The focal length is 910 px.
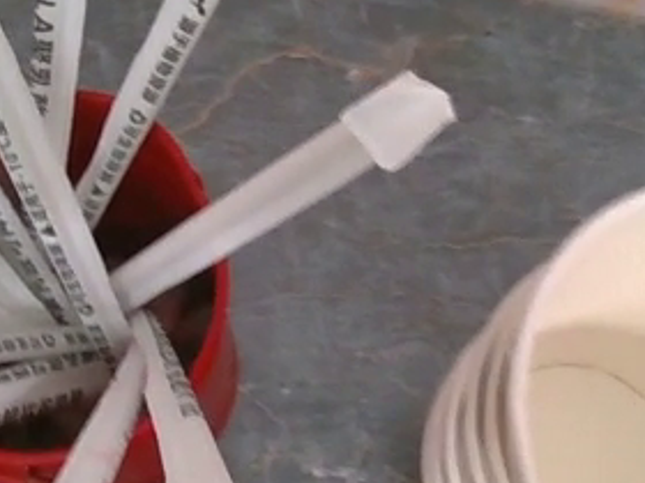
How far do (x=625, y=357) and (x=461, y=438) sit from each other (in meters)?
0.066

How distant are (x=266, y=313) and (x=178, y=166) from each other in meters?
0.117

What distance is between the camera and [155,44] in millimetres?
216

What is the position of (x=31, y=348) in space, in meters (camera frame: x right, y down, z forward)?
(-0.078, 0.029, 0.240)

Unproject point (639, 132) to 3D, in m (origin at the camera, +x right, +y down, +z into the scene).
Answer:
(0.130, -0.044, 0.380)

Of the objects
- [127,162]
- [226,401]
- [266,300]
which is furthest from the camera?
[266,300]

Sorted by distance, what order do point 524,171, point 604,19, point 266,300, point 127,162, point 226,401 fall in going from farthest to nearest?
1. point 604,19
2. point 524,171
3. point 266,300
4. point 226,401
5. point 127,162

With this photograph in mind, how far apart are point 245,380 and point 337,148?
6.76 inches

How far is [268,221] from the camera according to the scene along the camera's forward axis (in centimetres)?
20.5

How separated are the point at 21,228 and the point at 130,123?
0.150ft

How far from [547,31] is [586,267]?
246 millimetres

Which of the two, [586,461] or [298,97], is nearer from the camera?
[586,461]

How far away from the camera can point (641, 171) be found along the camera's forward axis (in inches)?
14.68

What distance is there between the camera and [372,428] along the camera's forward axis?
0.327 m

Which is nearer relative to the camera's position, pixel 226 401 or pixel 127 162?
pixel 127 162

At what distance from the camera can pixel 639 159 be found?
14.75 inches

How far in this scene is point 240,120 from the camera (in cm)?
37.0

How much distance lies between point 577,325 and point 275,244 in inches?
5.94

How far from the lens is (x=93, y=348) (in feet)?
0.849

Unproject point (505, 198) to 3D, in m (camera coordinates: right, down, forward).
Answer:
(0.072, -0.016, 0.364)

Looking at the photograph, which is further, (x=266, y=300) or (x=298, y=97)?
(x=298, y=97)

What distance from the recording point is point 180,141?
0.364m

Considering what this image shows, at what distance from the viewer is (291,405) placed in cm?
32.8
